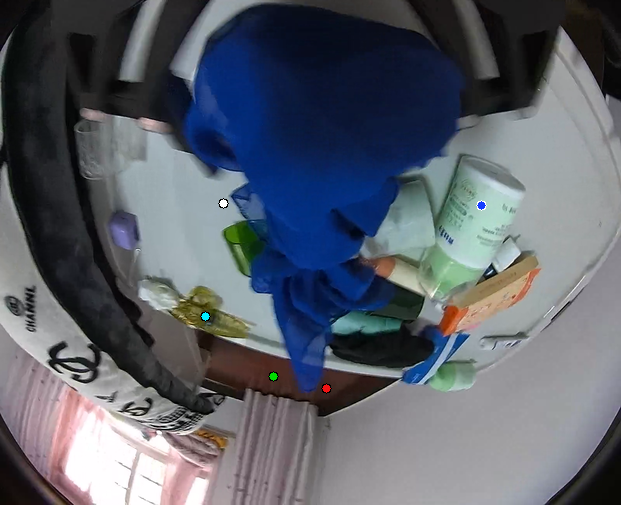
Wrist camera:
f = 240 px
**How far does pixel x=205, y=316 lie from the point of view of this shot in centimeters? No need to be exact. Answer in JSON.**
{"value_cm": 24}

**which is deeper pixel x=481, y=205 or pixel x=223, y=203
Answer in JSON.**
{"value": "pixel x=223, y=203"}

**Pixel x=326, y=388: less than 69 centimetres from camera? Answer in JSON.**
{"value": false}

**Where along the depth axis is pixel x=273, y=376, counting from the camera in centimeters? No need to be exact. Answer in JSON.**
{"value_cm": 132}

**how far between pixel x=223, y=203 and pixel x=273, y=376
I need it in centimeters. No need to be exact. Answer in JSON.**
{"value_cm": 149}

